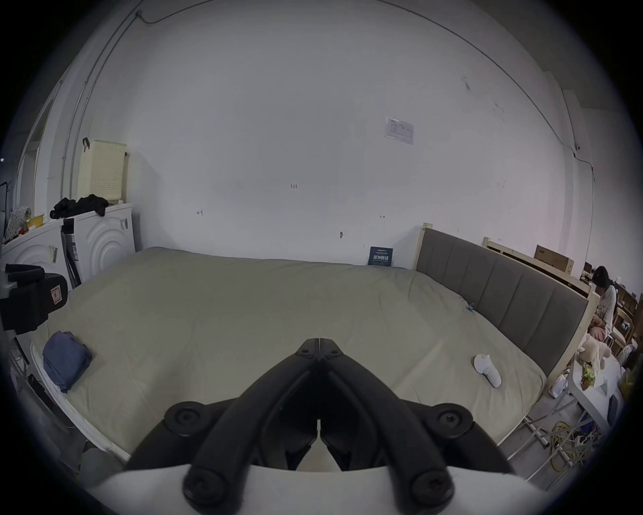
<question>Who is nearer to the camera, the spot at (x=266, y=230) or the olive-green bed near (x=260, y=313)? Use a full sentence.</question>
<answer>Looking at the spot at (x=266, y=230) and the olive-green bed near (x=260, y=313), the camera sits closer to the olive-green bed near (x=260, y=313).</answer>
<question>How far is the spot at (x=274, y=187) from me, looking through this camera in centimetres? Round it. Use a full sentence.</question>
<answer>In camera coordinates, the spot at (x=274, y=187) has a depth of 111cm.</answer>
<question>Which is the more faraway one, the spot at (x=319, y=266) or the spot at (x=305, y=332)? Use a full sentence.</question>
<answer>Between the spot at (x=319, y=266) and the spot at (x=305, y=332), the greater distance from the camera belongs to the spot at (x=319, y=266).</answer>
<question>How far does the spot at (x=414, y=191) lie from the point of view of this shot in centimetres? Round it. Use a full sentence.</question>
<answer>Seen from the camera, the spot at (x=414, y=191) lies at a depth of 120cm.</answer>
